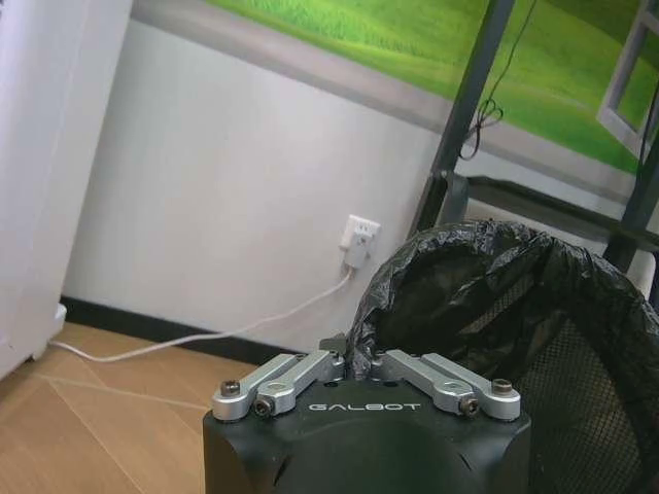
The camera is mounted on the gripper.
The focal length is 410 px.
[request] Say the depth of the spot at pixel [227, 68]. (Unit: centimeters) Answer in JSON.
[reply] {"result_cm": 89.7}
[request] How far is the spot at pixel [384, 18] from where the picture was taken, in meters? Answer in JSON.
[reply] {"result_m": 0.933}
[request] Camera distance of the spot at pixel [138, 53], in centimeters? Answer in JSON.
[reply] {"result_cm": 86.3}
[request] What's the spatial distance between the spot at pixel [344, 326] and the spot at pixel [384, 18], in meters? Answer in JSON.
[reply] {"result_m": 0.750}
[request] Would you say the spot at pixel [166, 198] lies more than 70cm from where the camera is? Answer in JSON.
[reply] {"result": true}
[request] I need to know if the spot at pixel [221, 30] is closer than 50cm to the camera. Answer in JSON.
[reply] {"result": false}
